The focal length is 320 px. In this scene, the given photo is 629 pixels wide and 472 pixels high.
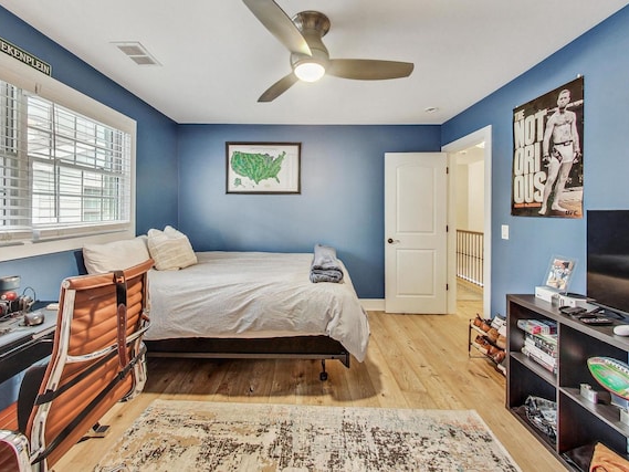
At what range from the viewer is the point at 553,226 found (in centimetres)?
235

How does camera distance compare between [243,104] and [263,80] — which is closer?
[263,80]

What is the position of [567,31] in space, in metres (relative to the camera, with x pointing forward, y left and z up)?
(2.05, -1.61, 1.30)

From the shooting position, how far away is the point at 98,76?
2.63m

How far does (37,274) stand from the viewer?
207cm

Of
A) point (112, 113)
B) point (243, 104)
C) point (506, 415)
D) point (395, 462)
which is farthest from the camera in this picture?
point (243, 104)

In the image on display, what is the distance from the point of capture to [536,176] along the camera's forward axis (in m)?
2.50

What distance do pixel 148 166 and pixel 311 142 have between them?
2027mm

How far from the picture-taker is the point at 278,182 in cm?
430

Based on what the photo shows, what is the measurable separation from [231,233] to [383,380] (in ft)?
9.03

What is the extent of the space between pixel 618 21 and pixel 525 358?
2.06 m

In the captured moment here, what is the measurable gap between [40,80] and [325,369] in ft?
9.51

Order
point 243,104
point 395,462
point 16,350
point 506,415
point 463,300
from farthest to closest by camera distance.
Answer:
point 463,300
point 243,104
point 506,415
point 395,462
point 16,350

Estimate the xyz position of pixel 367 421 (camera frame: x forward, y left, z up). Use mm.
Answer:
(1996, -331, -1165)

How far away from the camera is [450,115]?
3.86m

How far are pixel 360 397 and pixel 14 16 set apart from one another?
3.31 metres

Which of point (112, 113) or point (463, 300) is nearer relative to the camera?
point (112, 113)

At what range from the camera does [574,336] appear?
5.75 feet

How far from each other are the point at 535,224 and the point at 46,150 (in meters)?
3.66

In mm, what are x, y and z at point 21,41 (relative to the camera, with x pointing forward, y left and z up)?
(1931, 1827, 1213)

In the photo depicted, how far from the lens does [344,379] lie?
2.52 metres

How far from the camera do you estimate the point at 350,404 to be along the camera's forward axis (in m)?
2.19

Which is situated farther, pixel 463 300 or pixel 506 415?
pixel 463 300
